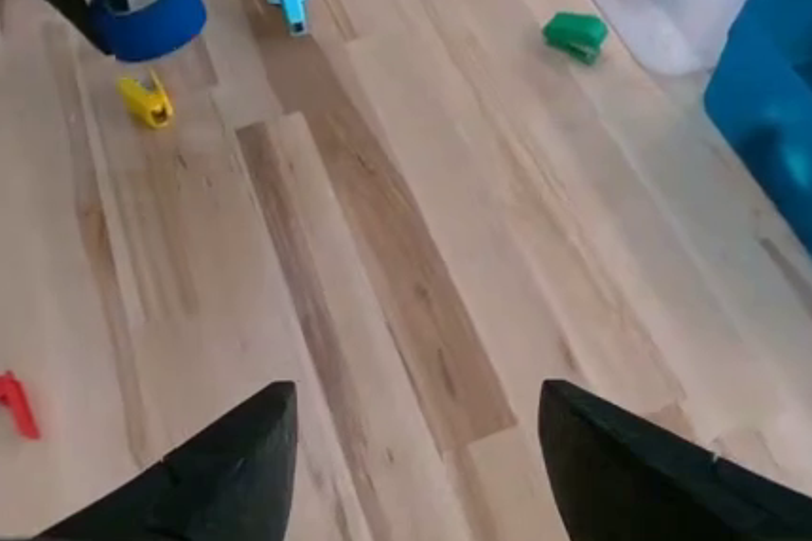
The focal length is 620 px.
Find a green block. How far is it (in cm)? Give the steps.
Position in the image: (574, 33)
Opposite edges: (551, 20), (601, 44)
Span in the image = sqrt((601 - 551)^2 + (44 - 20)^2) = 55 px
Physical span ≈ 3.7 cm
Distance from the camera = focal length * physical span / span in the image = 620 * 3.7 / 55 = 41.7 cm
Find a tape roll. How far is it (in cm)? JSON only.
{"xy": [144, 33], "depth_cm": 32.6}
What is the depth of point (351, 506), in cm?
29.4
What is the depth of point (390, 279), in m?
0.344
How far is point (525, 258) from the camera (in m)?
0.350
